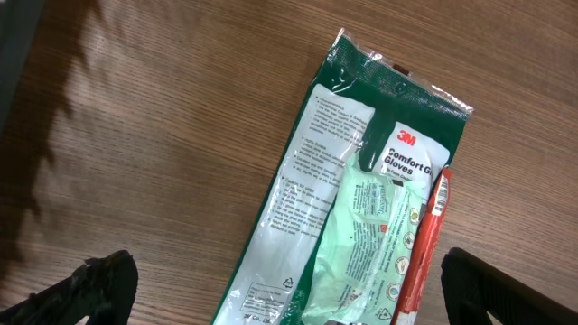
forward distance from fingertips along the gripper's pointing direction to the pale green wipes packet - 8 cm.
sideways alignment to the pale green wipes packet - Right by 5 cm.
